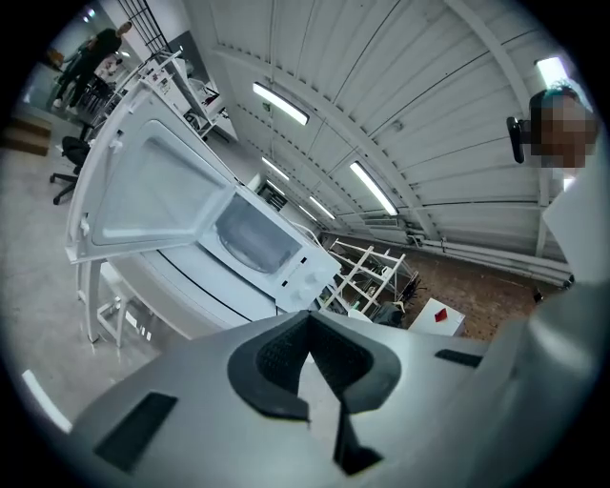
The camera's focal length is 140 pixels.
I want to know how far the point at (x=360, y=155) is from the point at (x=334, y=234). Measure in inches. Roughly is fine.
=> 109 inches
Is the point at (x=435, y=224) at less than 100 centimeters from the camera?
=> no
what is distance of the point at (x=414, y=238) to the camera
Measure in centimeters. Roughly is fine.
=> 256 centimeters
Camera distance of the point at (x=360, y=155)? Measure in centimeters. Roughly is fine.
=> 225 centimeters
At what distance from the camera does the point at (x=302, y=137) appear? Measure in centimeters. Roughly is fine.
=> 287 centimeters
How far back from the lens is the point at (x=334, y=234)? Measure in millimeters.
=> 4696 millimeters
